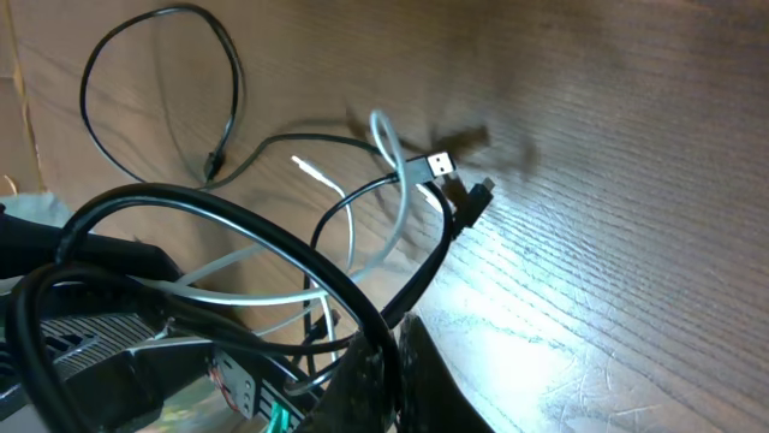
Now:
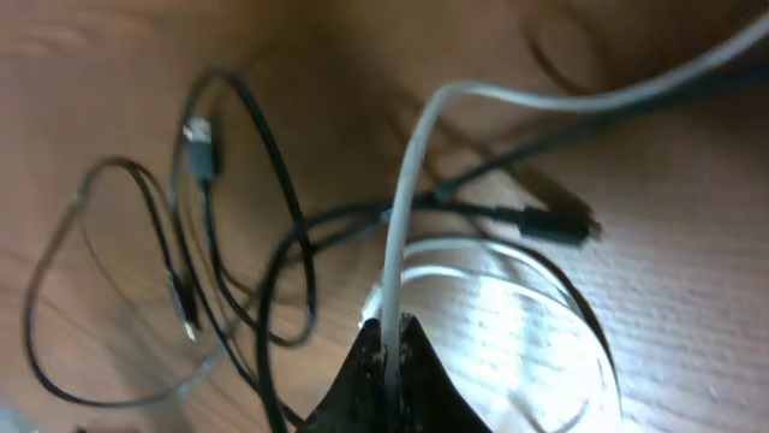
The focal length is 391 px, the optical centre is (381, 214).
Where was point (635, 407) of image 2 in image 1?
[534, 301]
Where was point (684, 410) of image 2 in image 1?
[559, 308]
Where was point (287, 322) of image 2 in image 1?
[329, 203]
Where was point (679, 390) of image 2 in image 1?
[560, 297]
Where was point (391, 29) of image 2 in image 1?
[459, 23]
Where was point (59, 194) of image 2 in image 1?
[151, 54]
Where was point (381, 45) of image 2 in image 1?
[449, 31]
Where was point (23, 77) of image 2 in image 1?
out of view
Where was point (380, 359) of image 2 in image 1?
on the gripper
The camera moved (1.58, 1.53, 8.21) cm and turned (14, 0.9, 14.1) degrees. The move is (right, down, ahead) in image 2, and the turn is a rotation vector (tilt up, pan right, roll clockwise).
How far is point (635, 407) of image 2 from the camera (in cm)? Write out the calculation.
In image 1: (534, 301)
Lens distortion: small
With the camera's turn undone = (534, 301) rotated by (-14, -0.9, -14.1) degrees = (568, 363)
Disparity in x = 568 - 635 = -67 px
Pixels from centre = 568 - 381 = 187 px
Depth = (focal length * move right - pixels from centre * move ahead) / disparity = (391 * 1.58 - 187 * 8.21) / (-67) = (617.78 - 1535.27) / (-67) = -917.49 / (-67) = 13.7 cm
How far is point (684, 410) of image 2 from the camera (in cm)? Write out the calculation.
In image 1: (559, 308)
Lens distortion: small
With the camera's turn undone = (559, 308) rotated by (-14, -0.9, -14.1) degrees = (596, 364)
Disparity in x = 596 - 684 = -88 px
Pixels from centre = 596 - 381 = 215 px
Depth = (focal length * move right - pixels from centre * move ahead) / disparity = (391 * 1.58 - 215 * 8.21) / (-88) = (617.78 - 1765.15) / (-88) = -1147.37 / (-88) = 13.0 cm
